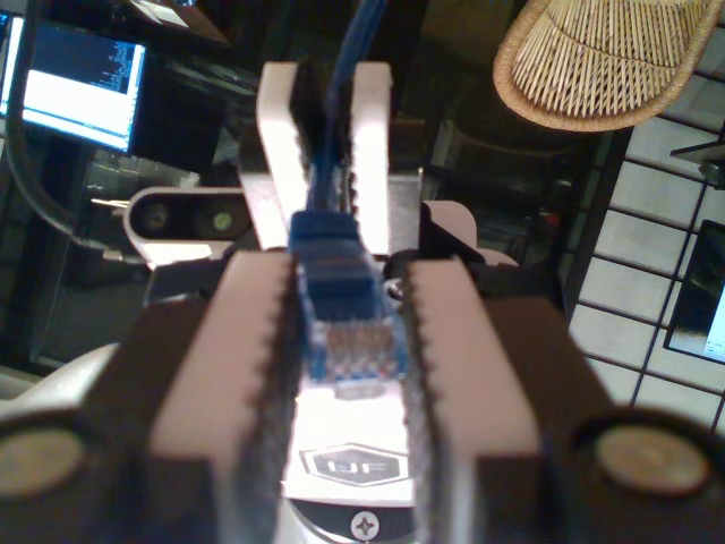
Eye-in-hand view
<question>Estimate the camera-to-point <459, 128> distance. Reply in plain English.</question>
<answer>The distance from the camera to point <459, 128> is 2.49 m.</answer>
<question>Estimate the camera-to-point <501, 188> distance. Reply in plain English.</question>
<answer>The distance from the camera to point <501, 188> is 2.51 m.</answer>
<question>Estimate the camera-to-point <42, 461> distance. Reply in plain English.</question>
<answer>The distance from the camera to point <42, 461> is 0.07 m.</answer>
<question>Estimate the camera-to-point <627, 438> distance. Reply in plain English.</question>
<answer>The distance from the camera to point <627, 438> is 0.07 m.</answer>
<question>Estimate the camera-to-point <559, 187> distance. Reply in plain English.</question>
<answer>The distance from the camera to point <559, 187> is 2.46 m.</answer>
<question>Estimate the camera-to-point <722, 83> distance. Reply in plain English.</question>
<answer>The distance from the camera to point <722, 83> is 2.12 m.</answer>
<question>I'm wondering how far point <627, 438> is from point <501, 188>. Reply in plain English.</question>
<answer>The Euclidean distance from point <501, 188> to point <627, 438> measures 2.50 m.</answer>
